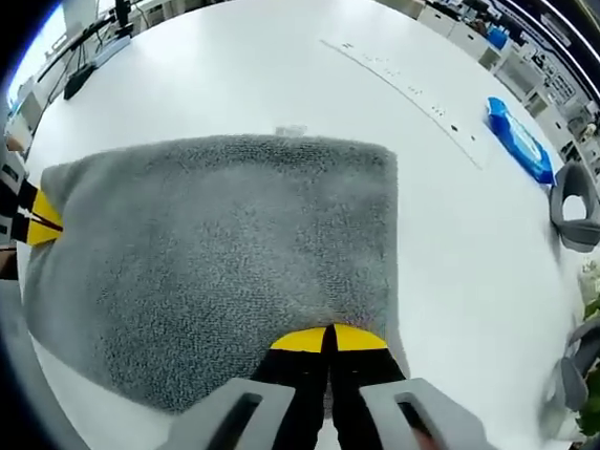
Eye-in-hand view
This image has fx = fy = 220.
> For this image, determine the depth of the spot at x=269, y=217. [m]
around 0.131 m
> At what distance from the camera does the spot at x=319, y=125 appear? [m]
around 0.174 m
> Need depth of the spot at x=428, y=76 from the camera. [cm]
around 25.1 cm
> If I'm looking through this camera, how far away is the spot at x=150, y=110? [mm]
around 171 mm
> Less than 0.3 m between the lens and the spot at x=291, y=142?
yes
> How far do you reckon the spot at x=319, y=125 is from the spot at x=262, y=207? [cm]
around 9.2 cm
